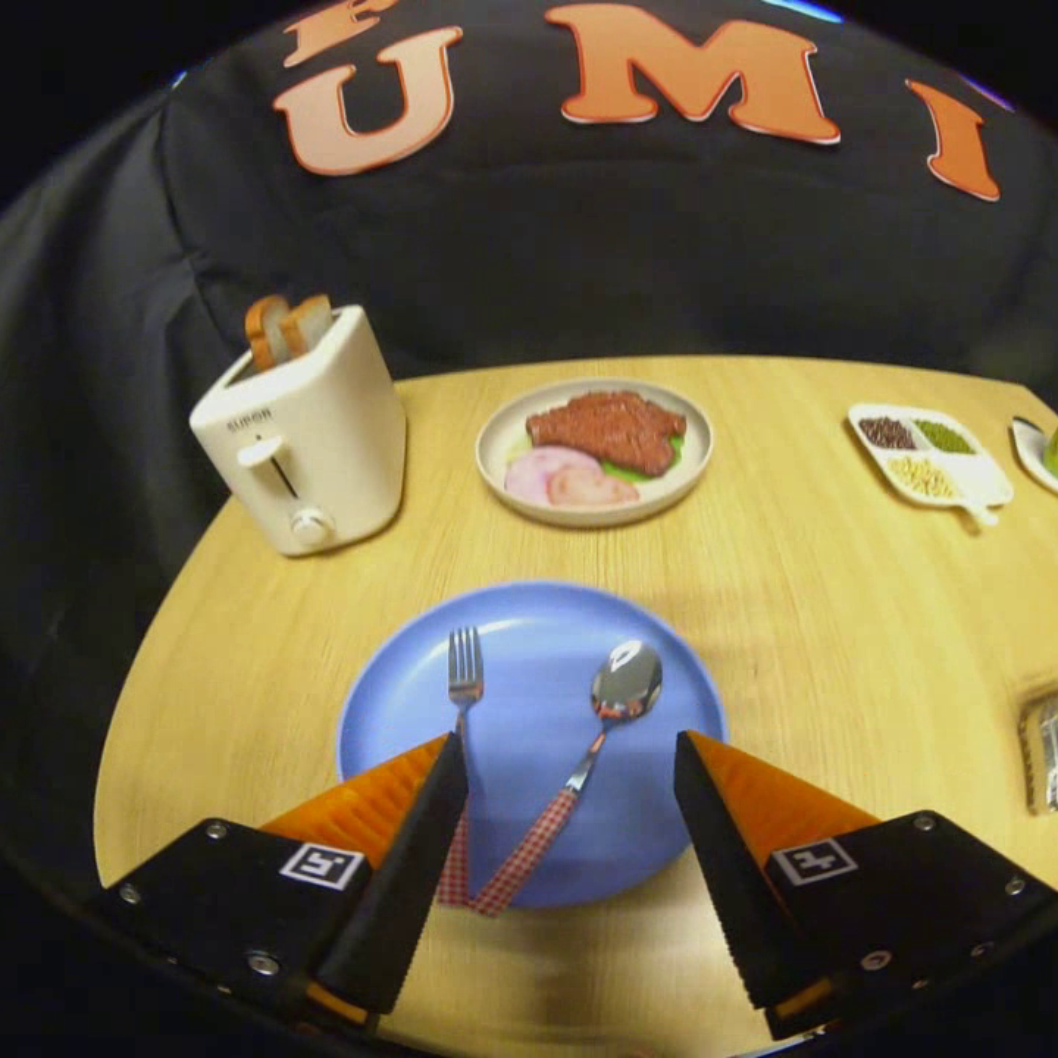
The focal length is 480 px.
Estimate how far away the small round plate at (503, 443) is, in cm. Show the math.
Actual size ≈ 20.2 cm
Edge pixels: (476, 452), (710, 452)
Size in the image = 710 - 476 = 234 px
Distance from the camera = focal length * actual size / size in the image = 480 * 20.2 / 234 = 41.4 cm
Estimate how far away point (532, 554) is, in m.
0.347
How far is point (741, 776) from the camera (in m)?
0.111
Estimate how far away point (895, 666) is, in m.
0.242
